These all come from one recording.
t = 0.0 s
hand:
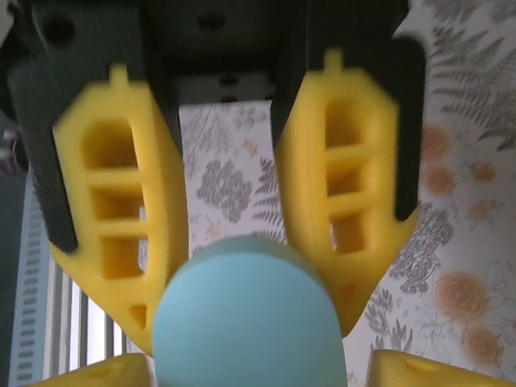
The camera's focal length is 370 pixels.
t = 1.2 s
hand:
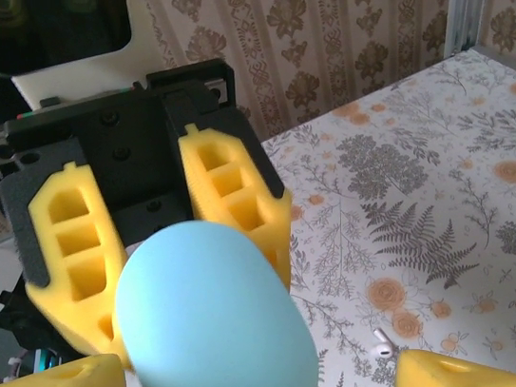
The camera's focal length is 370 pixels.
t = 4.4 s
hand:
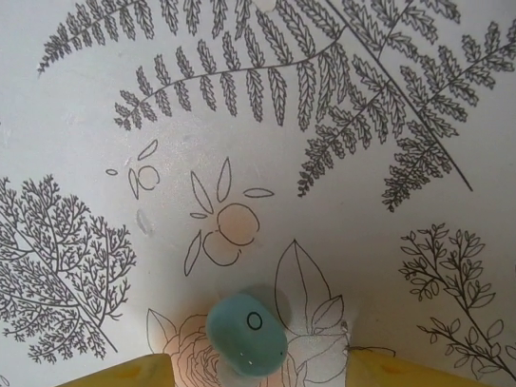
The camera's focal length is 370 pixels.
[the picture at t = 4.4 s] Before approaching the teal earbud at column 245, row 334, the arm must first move 0.1 inches to the left and 0.5 inches up.
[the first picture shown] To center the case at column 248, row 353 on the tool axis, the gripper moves 0.1 inches to the left and 0.7 inches up.
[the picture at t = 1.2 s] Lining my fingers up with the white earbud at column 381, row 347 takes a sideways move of 5.0 inches to the right.
